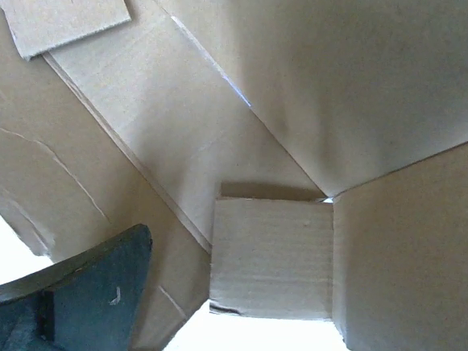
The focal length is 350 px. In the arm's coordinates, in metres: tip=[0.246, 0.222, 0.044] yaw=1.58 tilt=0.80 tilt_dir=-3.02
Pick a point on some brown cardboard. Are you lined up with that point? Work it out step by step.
Brown cardboard: pixel (52, 18)
Where the gripper would land if lowered straight down: (250, 229)
Error right in the image ≈ -0.093 m
Error up in the image ≈ 0.097 m
Image right, in the arm's axes = (cos(yaw), sin(yaw)) = (cos(1.58), sin(1.58)) = (-0.009, 1.000)
Image up, in the arm's axes = (-sin(yaw), cos(yaw)) = (-1.000, -0.009)
Move = error right × image right + error up × image up = -0.093 × (-0.009, 1.000) + 0.097 × (-1.000, -0.009) = (-0.096, -0.094) m
Goal = tip + move = (0.246, 0.222) + (-0.096, -0.094) = (0.150, 0.128) m
Length of the move = √((-0.096)² + (-0.094)²) = 0.134 m
Lined up (within 0.02 m)? 0.134 ≥ 0.02, so no
